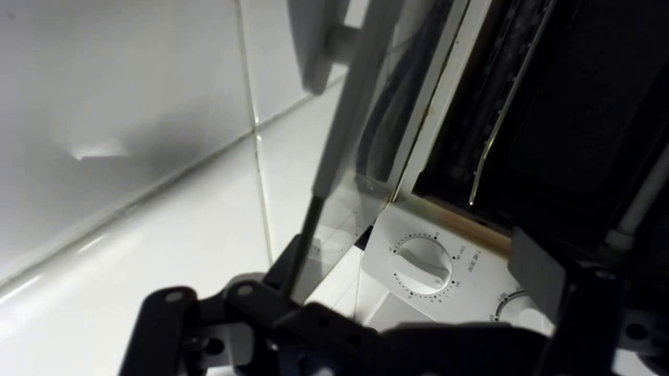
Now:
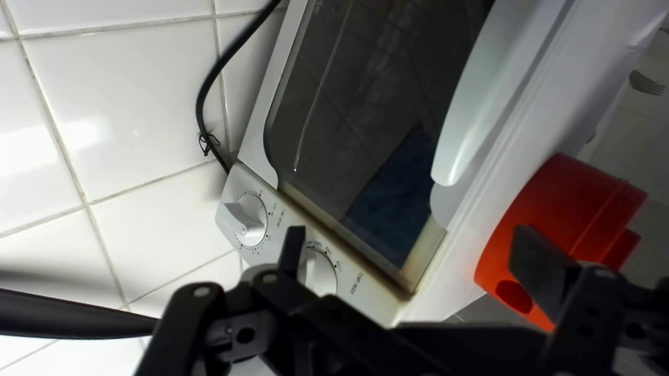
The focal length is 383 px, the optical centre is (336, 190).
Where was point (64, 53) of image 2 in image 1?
[284, 134]
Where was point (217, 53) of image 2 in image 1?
[383, 92]
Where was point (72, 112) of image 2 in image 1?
[278, 196]
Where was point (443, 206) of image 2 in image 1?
out of view
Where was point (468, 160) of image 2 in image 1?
out of view
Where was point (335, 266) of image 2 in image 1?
hidden
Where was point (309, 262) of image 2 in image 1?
[529, 306]
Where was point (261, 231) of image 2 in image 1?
[448, 276]
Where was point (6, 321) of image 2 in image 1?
out of view
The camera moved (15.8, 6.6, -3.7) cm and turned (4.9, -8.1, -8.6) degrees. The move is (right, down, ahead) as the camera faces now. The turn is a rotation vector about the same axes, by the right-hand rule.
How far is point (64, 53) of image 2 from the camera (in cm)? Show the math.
Same point in image 1: (284, 134)
Lens distortion: small
Corrected for the turn = (284, 134) rotated by (-4.9, 8.1, 8.6) degrees = (345, 164)
Disparity in x = 345 - 64 = 281 px
Pixels from centre = 345 - 336 = 9 px
Depth = (focal length * move right - pixels from centre * move ahead) / disparity = (383 * 15.8 - 9 * (-3.7)) / 281 = (6051.4 - (-33.3)) / 281 = 6084.7 / 281 = 21.7 cm
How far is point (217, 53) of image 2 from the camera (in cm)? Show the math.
Same point in image 1: (383, 92)
Lens distortion: small
Corrected for the turn = (383, 92) rotated by (-4.9, 8.1, 8.6) degrees = (450, 136)
Disparity in x = 450 - 217 = 233 px
Pixels from centre = 450 - 336 = 114 px
Depth = (focal length * move right - pixels from centre * move ahead) / disparity = (383 * 15.8 - 114 * (-3.7)) / 233 = (6051.4 - (-421.8)) / 233 = 6473.2 / 233 = 27.8 cm
